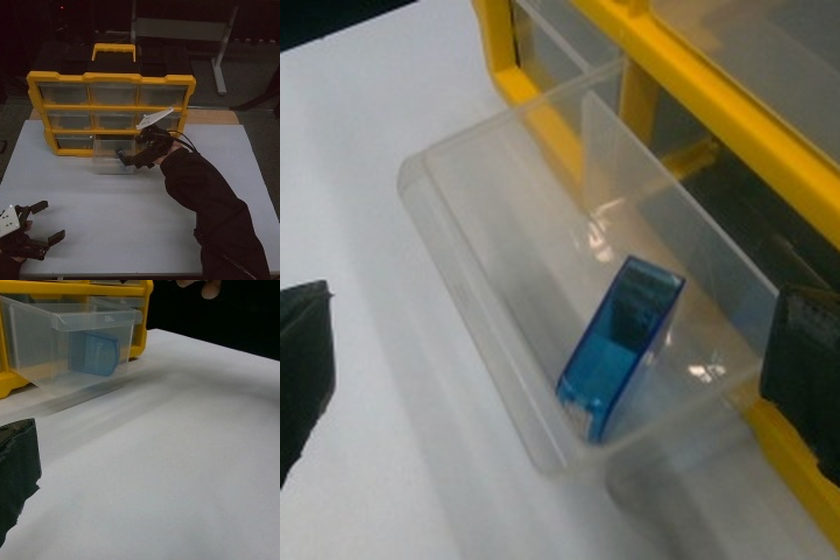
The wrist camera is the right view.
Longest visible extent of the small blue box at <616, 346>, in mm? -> Physically, the small blue box at <616, 346> is about 56 millimeters in length.
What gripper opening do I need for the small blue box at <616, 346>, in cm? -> Side to side, the width of the small blue box at <616, 346> is about 2.0 centimeters.
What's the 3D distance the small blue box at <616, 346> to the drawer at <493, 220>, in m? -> Measured in 3D, the distance from the small blue box at <616, 346> to the drawer at <493, 220> is 0.142 meters.
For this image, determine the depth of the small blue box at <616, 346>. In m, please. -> Along the camera's viewing axis, the small blue box at <616, 346> is 0.162 meters out.
